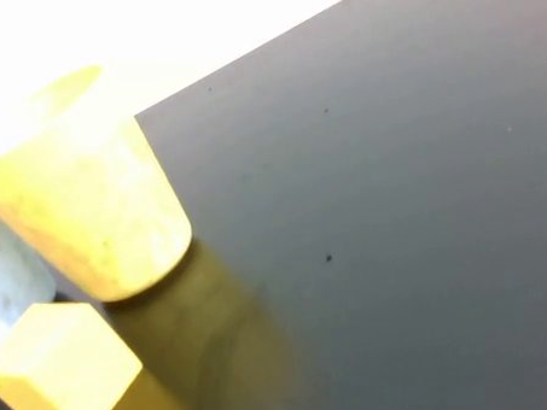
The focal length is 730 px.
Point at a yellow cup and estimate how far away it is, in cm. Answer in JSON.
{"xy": [65, 168], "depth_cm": 24.7}
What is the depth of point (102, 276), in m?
0.28
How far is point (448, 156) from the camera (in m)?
0.26
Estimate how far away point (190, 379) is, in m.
0.24
